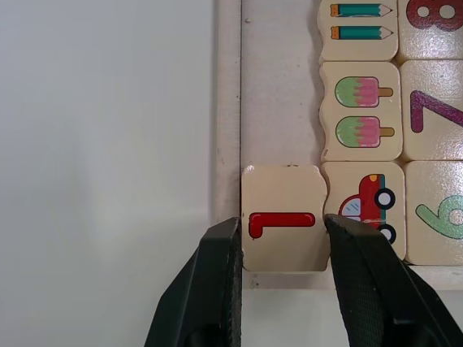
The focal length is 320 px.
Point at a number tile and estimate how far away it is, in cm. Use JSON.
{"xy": [447, 233], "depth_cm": 10.6}
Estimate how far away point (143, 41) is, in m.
0.116
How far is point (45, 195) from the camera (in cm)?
11.2
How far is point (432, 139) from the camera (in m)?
0.108
